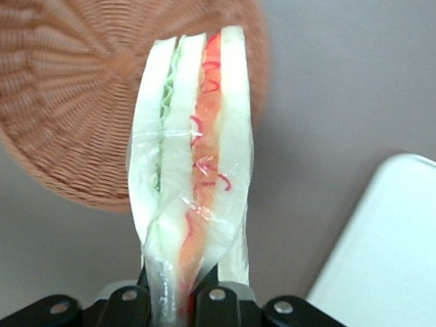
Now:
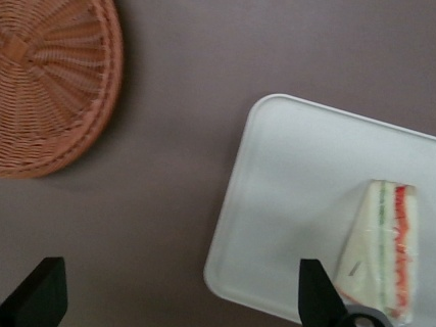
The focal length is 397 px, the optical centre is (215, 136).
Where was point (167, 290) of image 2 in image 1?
out of view
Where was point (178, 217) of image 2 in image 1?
[271, 266]
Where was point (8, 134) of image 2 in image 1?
[94, 154]
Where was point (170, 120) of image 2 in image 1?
[284, 164]
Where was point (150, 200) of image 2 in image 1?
hidden
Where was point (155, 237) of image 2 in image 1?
hidden
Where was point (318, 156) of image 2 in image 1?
out of view
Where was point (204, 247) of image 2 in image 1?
hidden
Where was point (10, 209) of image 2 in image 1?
[78, 233]
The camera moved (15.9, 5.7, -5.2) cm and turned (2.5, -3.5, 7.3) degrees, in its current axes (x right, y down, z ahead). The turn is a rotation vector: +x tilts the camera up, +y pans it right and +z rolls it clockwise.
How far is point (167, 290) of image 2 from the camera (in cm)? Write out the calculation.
Same point in image 1: out of view, so can't triangulate
Estimated depth ≈ 51.9 cm
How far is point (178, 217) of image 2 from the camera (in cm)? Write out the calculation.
Same point in image 1: (271, 266)
Lens distortion: small
Corrected for the turn = (271, 266) rotated by (-2.5, 3.5, -7.3) degrees = (315, 277)
Disparity in x = 315 - 178 = 137 px
Pixels from centre = 315 - 215 = 100 px
Depth = (focal length * move right - pixels from centre * move ahead) / disparity = (397 * 15.9 - 100 * (-5.2)) / 137 = (6312.3 - (-520)) / 137 = 6832.3 / 137 = 49.9 cm
